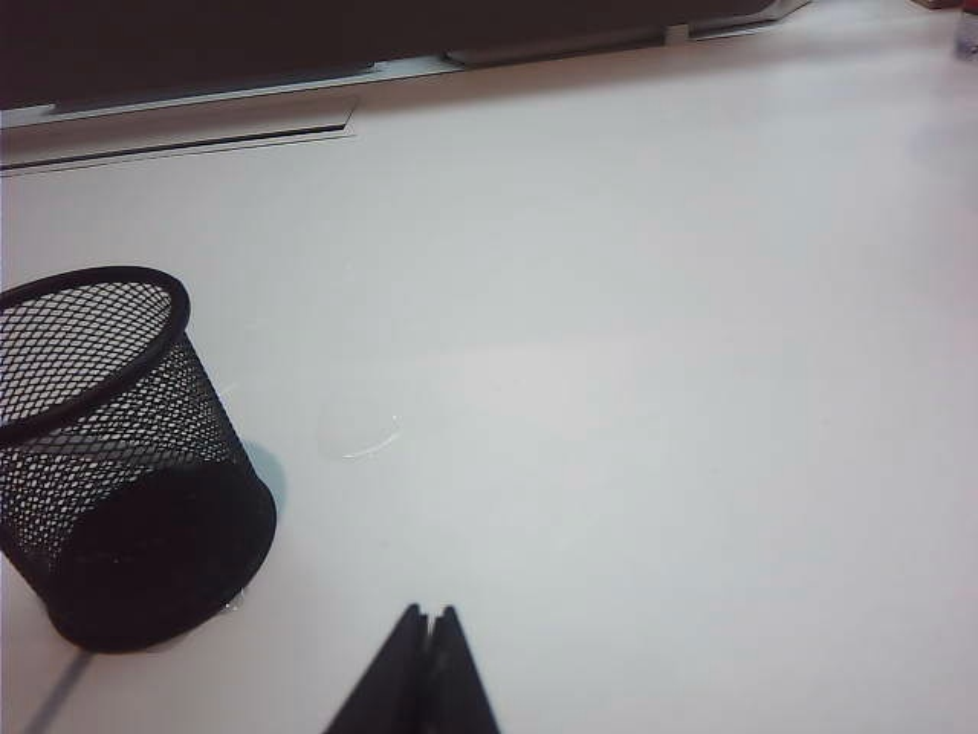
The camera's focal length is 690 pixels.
The gripper's remaining advance to be level with the holder at x=115, y=461 is 3.8 in.
Seen from the wrist camera, the holder at x=115, y=461 is offset from the fingertips by 4.2 in to the left.
